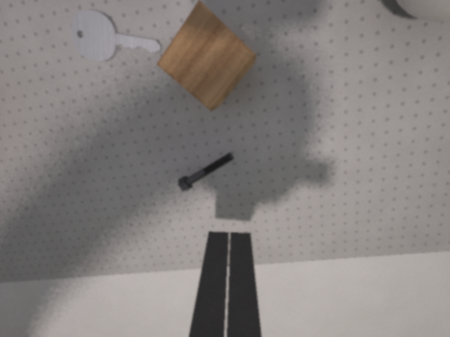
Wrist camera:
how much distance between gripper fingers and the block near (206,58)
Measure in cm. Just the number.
11.1
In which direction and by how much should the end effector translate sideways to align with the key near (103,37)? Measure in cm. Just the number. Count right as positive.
-7.5
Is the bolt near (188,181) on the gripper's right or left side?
left
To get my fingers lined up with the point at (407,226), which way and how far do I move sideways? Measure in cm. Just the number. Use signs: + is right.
13.2
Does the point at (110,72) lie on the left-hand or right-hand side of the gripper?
left
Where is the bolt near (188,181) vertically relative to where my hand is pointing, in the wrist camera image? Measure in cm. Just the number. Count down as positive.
-3.5
